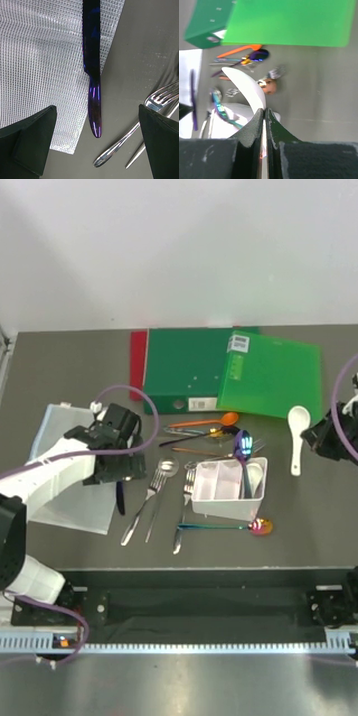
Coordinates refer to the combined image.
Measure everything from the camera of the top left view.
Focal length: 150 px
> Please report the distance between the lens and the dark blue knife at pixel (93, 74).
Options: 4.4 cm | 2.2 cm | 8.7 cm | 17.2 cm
17.2 cm
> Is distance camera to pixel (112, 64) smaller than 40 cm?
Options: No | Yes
Yes
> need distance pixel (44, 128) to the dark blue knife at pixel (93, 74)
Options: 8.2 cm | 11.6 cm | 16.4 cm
8.2 cm
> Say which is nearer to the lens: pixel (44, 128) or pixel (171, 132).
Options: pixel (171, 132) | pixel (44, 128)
pixel (171, 132)
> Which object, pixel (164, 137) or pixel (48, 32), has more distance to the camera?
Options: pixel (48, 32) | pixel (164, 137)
pixel (48, 32)
